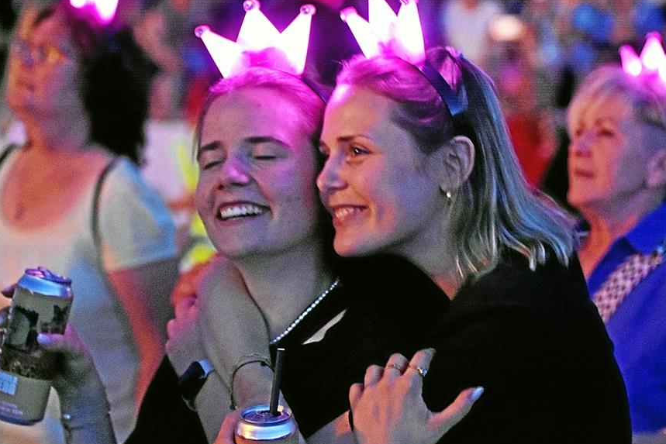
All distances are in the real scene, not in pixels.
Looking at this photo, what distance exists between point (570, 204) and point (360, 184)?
3.23 meters

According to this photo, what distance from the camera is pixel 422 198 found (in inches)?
139

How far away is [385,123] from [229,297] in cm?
55

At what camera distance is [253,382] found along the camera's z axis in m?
3.51

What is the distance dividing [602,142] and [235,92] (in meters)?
1.90

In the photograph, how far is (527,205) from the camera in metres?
3.62

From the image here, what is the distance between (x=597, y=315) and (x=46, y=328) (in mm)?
956

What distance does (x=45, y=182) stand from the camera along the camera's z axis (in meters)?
5.50

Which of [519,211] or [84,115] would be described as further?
[84,115]

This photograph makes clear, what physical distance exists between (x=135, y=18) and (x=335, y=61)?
11584mm

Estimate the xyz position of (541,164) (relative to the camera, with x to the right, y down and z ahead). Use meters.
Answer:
(1.15, -0.32, 12.04)

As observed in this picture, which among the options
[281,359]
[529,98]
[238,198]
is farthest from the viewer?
[529,98]

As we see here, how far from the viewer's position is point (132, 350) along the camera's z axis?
17.8 ft

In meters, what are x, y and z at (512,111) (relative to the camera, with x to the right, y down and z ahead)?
(1.07, -0.66, 13.06)

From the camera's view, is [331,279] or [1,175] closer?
[331,279]

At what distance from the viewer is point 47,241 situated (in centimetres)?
529

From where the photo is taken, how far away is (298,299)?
12.8 feet

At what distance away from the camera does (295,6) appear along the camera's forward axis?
4662mm

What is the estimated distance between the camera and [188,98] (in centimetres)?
1456

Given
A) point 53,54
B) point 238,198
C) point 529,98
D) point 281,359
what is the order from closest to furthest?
point 281,359 → point 238,198 → point 53,54 → point 529,98

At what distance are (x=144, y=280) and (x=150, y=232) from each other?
0.44 feet

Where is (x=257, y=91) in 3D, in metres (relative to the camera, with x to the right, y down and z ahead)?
(-0.13, -0.23, 3.93)

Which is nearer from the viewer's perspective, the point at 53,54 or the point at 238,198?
the point at 238,198
